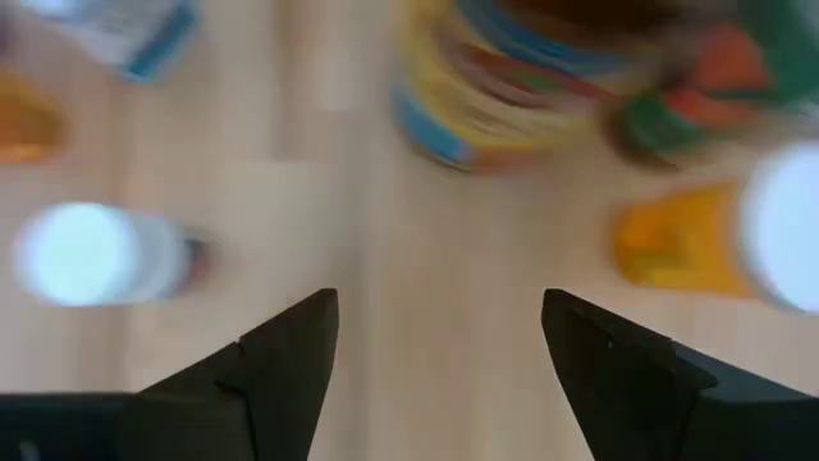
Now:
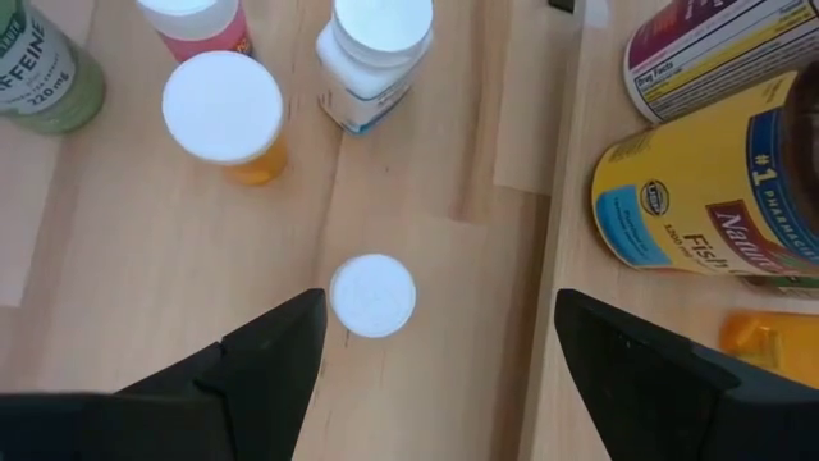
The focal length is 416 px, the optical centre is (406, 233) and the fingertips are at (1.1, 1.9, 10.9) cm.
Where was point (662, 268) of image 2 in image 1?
[478, 157]
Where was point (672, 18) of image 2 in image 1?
out of view
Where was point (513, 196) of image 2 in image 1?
[349, 121]
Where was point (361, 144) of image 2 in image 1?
[154, 90]
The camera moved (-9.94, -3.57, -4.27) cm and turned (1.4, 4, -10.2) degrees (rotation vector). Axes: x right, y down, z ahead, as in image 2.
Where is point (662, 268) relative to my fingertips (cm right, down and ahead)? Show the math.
Match in image 1: (478, 157)
Lens distortion: small
With the camera's turn undone = (478, 157) rotated by (-1.4, -4, 10.2) degrees = (460, 179)
Parallax in x = 460 − 662 = -202 px
Pixels from centre = 460 − 406 = 54 px
Depth = (focal length × move right − pixels from centre × move ahead) ÷ parallax = (416 × (-9.94) − 54 × (-4.27)) ÷ (-202) = (-4135.04 − (-230.58)) ÷ (-202) = -3904.46 ÷ (-202) = 19.3 cm
Right of the camera = (x − centre x) × depth ÷ focal length = (662 − 406) × 19.3 ÷ 416 = 11.9 cm
Down from the camera = (y − centre y) × depth ÷ focal length = (268 − 233) × 19.3 ÷ 416 = 1.6 cm
Offset = (right, down, depth) − fingertips = (11.9, 1.6, 19.3) − (1.1, 1.9, 10.9) = (10.8, -0.3, 8.4) cm
Between the fingers? no
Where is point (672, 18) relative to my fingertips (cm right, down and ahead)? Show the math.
Match in image 1: out of view, so can't triangulate
Depth by eye ≈ 18.9 cm
Right of the camera ≈ 12.2 cm
Down from the camera ≈ -9.9 cm
Offset = (right, down, depth) − fingertips = (12.2, -9.9, 18.9) − (1.1, 1.9, 10.9) = (11.1, -11.8, 8.0) cm
Between the fingers? no
